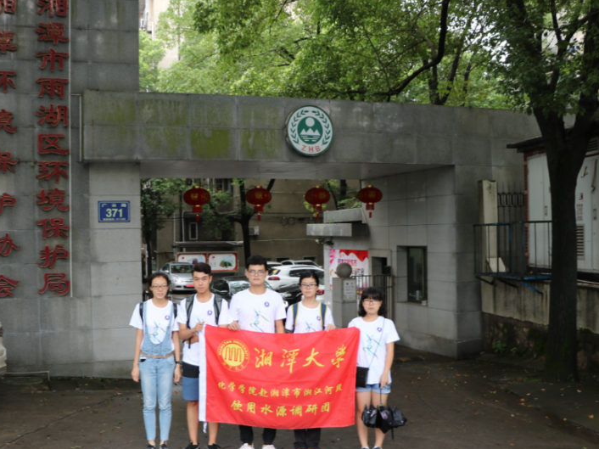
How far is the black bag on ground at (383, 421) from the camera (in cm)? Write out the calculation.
Endpoints: (384, 406), (384, 433)
Actual size ≈ 25.2 cm
Apparent size = 433 − 406 = 27 px
Focal length ≈ 710 px
Distance = focal length × actual size / apparent size = 710 × 25.2 / 27 = 662.7 cm
